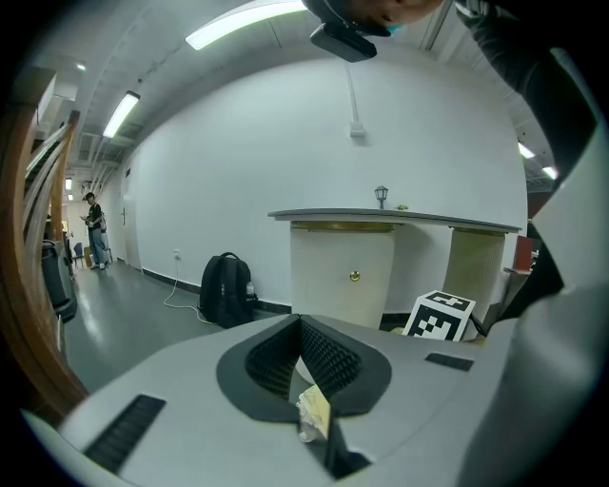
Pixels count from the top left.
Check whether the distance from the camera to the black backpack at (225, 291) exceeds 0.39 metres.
yes
